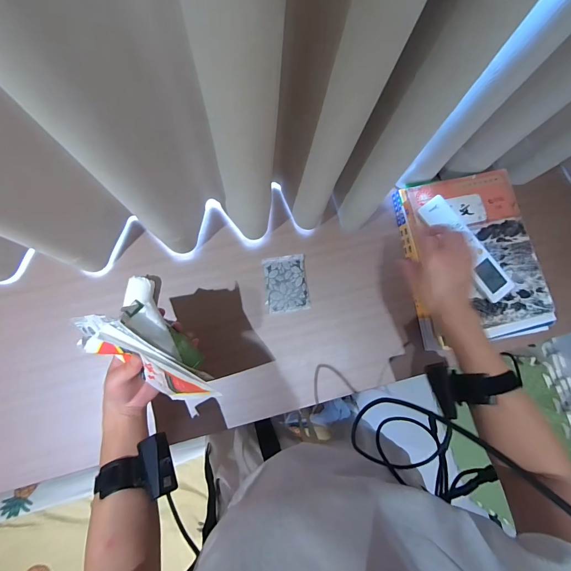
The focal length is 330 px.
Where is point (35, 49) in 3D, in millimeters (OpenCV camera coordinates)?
(-146, -138, 190)

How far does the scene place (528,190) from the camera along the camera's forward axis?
0.756m

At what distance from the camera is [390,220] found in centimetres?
62.4

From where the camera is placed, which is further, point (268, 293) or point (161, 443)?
point (268, 293)

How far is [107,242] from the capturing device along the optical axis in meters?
0.545

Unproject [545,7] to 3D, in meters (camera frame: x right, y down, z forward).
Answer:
(0.222, -0.237, 0.278)

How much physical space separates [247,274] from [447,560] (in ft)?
1.522

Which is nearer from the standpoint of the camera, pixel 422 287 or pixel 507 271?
pixel 422 287

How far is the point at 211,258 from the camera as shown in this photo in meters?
0.598

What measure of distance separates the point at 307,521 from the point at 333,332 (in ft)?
1.195

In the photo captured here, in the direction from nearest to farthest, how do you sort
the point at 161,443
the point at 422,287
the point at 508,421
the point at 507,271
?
the point at 508,421
the point at 161,443
the point at 422,287
the point at 507,271

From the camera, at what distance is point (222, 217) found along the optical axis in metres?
0.604

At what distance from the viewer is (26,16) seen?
17.7 cm

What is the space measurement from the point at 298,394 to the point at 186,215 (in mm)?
350

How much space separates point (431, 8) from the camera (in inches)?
9.66

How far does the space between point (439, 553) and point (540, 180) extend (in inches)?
31.05

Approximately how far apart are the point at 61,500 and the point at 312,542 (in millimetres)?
974

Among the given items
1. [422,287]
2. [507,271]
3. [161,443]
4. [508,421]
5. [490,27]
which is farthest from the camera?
[507,271]

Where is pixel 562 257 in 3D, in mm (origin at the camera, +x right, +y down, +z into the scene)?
(619, -62, 729)

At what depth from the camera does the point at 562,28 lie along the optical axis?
0.287m

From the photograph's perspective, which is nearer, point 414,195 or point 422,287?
point 422,287

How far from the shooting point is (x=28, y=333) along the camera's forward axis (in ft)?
1.926

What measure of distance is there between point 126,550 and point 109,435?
131 millimetres
